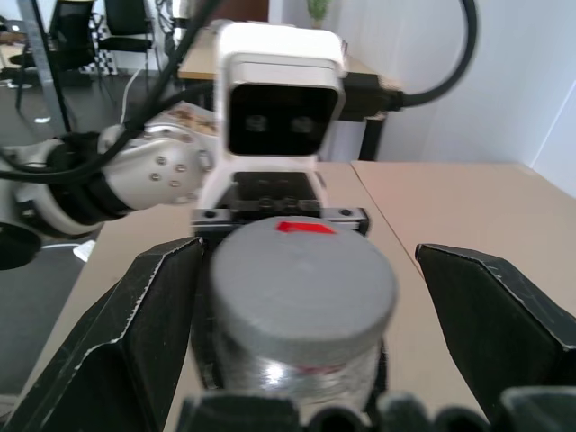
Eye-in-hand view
Estimate depth: the round grey ribbed screw lid near <304, 297>. -> Approximately 83 mm.
check: width of the round grey ribbed screw lid near <304, 297> < 110 mm? Reply YES or NO. -> YES.
